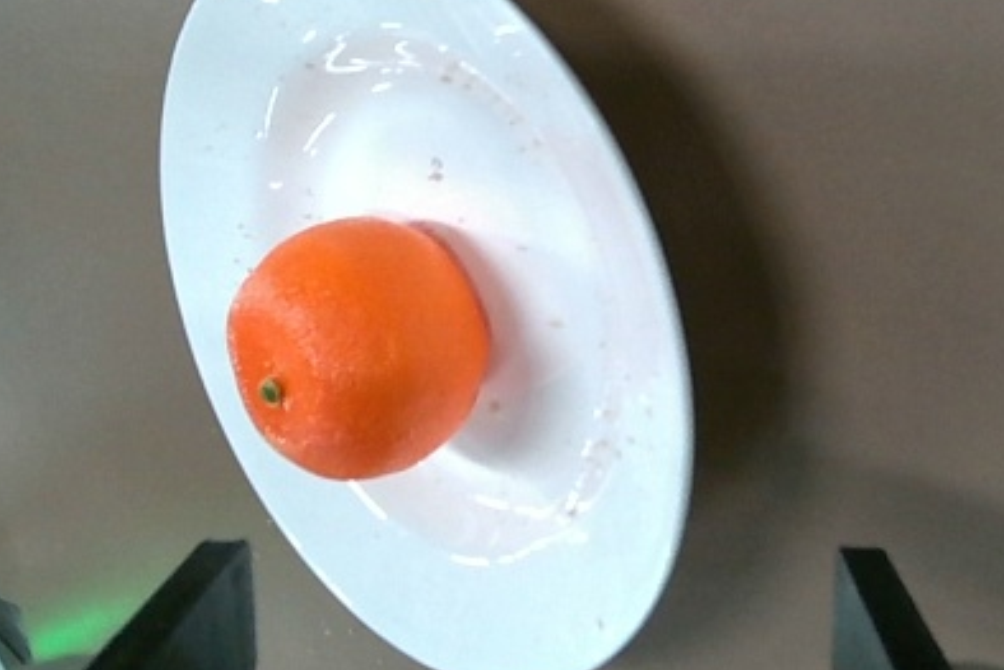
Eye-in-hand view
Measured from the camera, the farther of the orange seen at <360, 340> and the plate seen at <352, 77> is the plate.
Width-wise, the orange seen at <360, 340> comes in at 6.9 centimetres.
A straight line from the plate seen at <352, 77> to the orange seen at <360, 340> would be 8.3 centimetres long.
